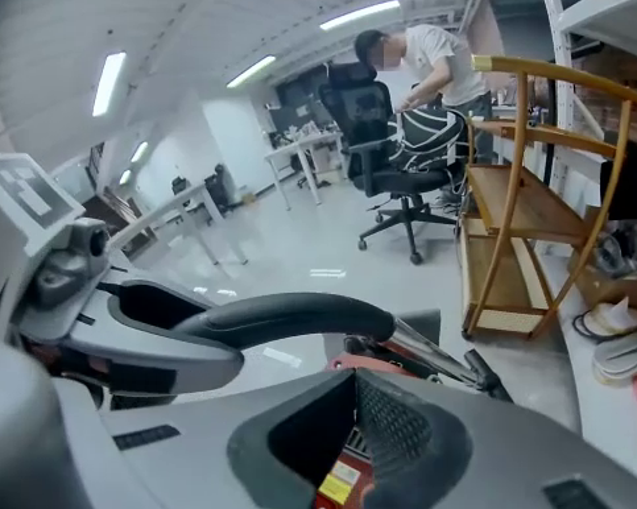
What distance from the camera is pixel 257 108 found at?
4.117 metres

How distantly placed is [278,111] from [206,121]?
208.7 cm

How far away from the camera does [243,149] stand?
13.299 ft

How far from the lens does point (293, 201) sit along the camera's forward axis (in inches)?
116.70

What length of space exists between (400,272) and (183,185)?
17.778 feet

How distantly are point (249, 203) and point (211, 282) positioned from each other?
270.1 cm

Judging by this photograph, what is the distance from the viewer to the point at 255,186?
14.428ft

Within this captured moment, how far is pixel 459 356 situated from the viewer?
20.46 inches

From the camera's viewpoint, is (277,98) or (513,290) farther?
(277,98)

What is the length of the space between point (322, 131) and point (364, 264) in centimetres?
283.5

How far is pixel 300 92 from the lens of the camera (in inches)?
167.35

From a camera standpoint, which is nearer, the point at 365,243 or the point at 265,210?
the point at 365,243

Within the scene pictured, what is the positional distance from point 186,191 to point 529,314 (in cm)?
195.9

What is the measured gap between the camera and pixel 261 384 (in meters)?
0.743

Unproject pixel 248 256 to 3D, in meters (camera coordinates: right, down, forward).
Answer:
(-0.647, 0.013, 1.851)

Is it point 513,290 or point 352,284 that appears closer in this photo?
point 513,290

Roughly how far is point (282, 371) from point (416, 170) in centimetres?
110.9

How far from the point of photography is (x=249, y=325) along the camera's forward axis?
0.425 ft

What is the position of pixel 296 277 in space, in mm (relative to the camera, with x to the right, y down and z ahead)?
(-146, 147, 1290)

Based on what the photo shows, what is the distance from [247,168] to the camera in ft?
13.759

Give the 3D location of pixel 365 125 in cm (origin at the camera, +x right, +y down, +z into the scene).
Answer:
(25.0, -76.0, 104.9)

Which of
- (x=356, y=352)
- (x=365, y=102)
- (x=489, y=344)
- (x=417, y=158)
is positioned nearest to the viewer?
(x=356, y=352)

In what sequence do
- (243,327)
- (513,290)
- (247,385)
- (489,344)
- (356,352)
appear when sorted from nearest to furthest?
(243,327)
(356,352)
(489,344)
(513,290)
(247,385)
